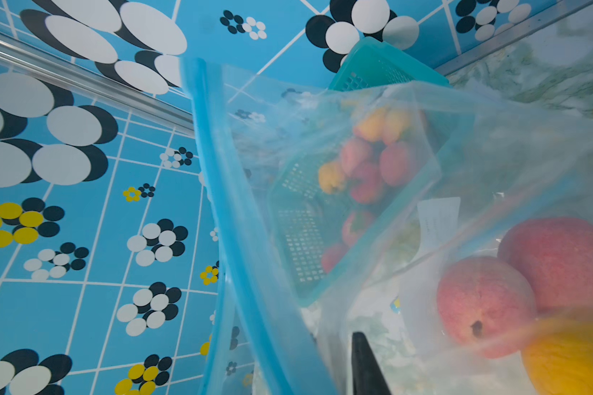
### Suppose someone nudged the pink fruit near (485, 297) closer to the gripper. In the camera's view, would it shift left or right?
left

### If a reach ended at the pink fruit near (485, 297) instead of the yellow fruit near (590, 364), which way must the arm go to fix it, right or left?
right

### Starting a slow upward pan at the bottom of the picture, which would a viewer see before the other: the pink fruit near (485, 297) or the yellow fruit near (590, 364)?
the yellow fruit

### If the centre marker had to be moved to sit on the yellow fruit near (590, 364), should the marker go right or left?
right

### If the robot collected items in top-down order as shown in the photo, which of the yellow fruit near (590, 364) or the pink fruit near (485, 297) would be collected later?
the yellow fruit

